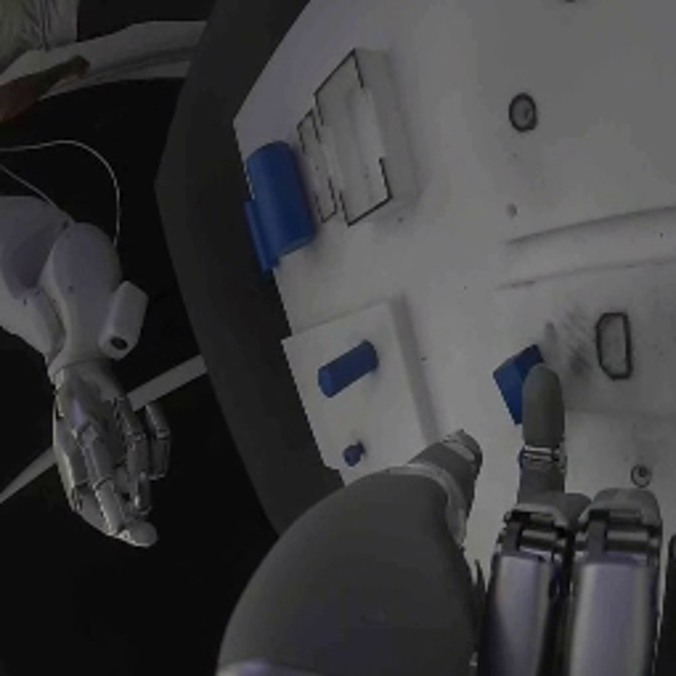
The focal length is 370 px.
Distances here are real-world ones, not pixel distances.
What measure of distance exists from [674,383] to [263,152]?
0.827 feet

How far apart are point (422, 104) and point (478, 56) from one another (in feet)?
0.12

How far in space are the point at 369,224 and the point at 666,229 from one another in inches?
6.19

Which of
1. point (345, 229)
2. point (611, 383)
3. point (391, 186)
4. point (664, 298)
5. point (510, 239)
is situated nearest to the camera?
point (664, 298)

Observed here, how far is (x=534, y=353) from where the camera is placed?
0.14m

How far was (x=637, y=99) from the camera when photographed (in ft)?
0.28

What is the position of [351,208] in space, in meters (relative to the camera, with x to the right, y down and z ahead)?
(0.005, -0.057, 0.200)

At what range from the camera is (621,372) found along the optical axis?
111 mm

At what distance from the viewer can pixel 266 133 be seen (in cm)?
27.7

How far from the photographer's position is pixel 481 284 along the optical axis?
0.545ft

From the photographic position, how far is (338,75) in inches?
7.07

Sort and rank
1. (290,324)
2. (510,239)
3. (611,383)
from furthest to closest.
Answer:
(290,324)
(510,239)
(611,383)

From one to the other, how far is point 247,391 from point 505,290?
40.3 centimetres

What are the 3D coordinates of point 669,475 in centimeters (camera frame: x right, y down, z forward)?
(13.9, 4.1, 10.3)

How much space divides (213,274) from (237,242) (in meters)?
0.10

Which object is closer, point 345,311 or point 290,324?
point 345,311

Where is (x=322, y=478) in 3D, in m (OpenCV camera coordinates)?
(-0.021, 0.122, 0.394)

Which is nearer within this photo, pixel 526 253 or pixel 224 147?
pixel 526 253

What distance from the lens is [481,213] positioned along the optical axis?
0.16m

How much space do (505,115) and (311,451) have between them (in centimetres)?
32.7

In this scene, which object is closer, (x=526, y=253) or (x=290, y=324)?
(x=526, y=253)

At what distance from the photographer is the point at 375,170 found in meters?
0.18

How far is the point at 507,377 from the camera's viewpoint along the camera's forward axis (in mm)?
132
